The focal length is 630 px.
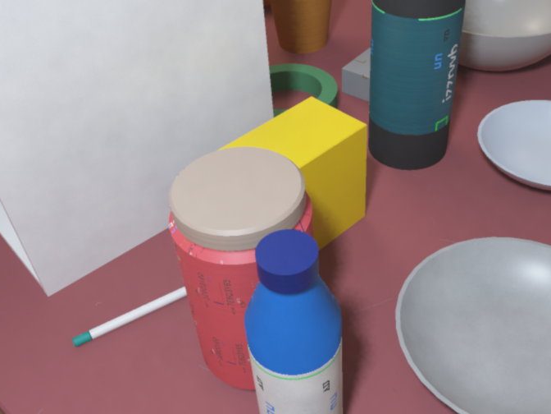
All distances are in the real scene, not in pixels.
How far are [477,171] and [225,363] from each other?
12.11 inches

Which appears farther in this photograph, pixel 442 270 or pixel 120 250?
pixel 120 250

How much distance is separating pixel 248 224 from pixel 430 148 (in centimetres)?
29.3

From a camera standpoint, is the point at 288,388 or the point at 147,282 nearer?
the point at 288,388

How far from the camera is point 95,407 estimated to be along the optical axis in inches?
16.77

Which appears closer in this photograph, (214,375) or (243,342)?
(243,342)

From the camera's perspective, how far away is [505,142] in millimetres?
594

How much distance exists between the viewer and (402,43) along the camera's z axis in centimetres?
50.2

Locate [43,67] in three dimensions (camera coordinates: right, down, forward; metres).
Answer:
(-0.148, -0.088, 0.410)

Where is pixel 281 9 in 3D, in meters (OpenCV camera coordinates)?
(0.007, -0.227, 0.728)

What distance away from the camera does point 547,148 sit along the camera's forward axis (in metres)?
0.59

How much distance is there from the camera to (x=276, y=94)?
0.70m

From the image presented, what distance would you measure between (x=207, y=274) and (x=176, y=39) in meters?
0.20

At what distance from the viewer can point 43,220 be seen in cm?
46.5

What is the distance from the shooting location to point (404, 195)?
558 mm

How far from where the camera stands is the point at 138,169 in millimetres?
499

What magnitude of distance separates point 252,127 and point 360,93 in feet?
0.56
